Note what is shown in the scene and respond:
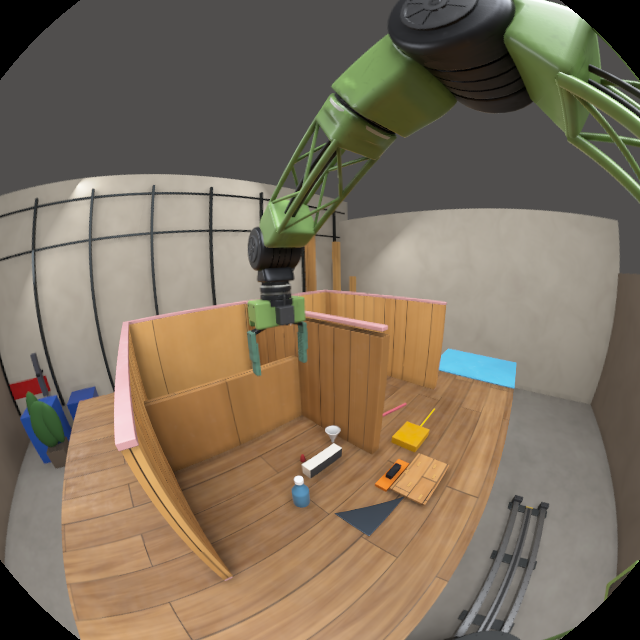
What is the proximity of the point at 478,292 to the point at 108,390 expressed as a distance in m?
4.467

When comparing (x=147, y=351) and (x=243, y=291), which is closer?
(x=147, y=351)

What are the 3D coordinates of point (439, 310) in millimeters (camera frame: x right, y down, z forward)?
(663, -53, 1225)

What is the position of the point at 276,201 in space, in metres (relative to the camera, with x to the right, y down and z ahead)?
(-0.070, -0.191, 0.352)

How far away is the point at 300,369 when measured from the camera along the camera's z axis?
1085 mm

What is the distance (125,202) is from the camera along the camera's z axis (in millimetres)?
1705

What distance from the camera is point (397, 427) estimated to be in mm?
1011

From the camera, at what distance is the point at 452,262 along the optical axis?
2723mm

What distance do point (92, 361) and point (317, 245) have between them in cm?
345.8

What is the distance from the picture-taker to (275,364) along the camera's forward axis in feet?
3.294

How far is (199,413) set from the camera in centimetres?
77.0

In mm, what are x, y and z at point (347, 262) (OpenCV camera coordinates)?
(464, -970, 3973)

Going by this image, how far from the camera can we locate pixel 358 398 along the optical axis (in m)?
0.857

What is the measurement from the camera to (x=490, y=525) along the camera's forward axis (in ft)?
2.660

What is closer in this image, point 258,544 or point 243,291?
point 258,544

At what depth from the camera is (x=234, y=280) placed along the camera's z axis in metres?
2.810

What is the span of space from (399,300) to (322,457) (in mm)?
991

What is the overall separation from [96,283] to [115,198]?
892 mm

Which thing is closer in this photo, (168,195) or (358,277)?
(168,195)

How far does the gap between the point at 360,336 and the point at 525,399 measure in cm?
273.6

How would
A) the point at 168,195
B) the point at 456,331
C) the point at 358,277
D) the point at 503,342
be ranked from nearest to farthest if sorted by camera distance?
the point at 168,195 < the point at 503,342 < the point at 456,331 < the point at 358,277

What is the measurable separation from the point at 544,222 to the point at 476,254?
1012 mm

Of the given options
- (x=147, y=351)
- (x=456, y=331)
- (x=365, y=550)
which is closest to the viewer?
(x=365, y=550)
